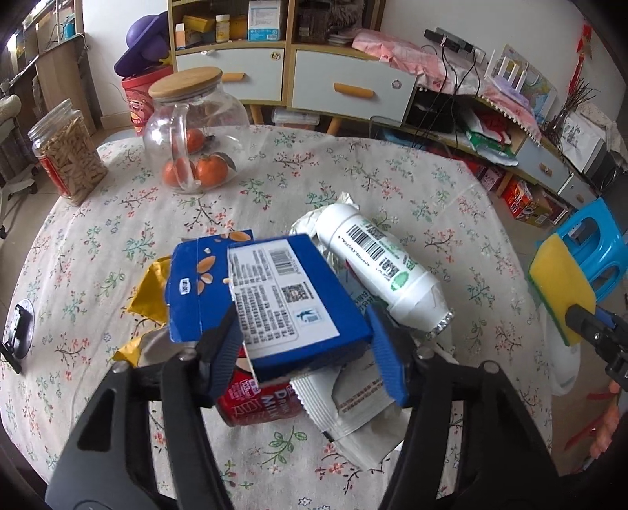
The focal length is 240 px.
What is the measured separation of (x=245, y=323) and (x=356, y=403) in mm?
71

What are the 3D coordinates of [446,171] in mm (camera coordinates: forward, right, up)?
(345, 240, 129)

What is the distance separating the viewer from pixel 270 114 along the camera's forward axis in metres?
0.736

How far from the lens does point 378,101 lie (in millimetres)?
617

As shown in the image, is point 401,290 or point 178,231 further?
point 178,231

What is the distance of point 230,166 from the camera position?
26.3 centimetres

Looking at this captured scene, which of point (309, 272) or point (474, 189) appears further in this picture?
point (474, 189)

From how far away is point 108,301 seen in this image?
0.171m

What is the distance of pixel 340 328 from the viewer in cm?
10.2

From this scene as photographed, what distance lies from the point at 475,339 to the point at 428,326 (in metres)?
0.132

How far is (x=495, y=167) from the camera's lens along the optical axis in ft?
2.725

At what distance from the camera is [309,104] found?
2.158ft

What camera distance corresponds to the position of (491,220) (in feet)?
0.966

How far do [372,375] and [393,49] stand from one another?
0.821 metres

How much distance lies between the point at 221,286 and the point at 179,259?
46 mm

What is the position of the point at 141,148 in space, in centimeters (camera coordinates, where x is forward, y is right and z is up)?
(30.6, -27.0, 16.2)

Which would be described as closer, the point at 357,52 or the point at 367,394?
the point at 367,394
